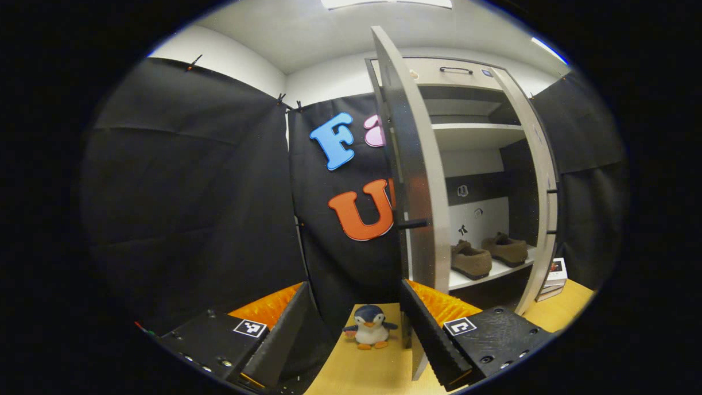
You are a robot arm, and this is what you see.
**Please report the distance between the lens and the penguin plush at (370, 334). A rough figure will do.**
47 cm

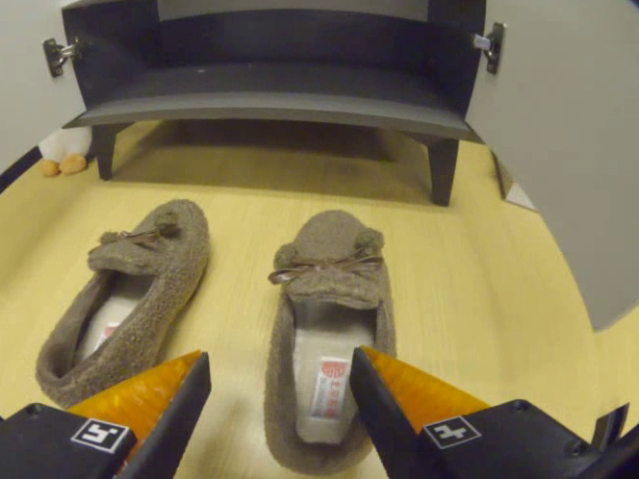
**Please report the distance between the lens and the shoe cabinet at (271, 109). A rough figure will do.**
26 cm

